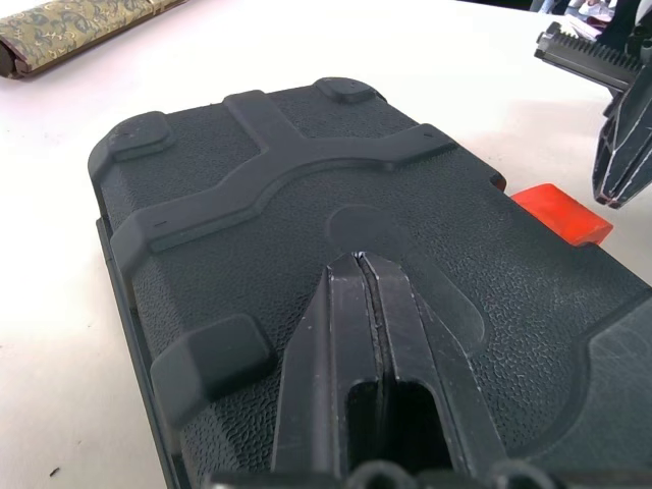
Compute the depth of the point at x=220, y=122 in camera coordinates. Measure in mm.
The point at x=220, y=122 sits about 184 mm away.
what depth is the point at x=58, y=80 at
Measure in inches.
Roughly 13 in from the viewpoint.
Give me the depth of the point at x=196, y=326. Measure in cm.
About 11 cm.
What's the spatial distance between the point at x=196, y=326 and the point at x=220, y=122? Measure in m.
0.11 m
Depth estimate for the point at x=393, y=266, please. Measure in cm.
Depth: 9 cm.
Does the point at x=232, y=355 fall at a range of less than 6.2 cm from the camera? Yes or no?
No.
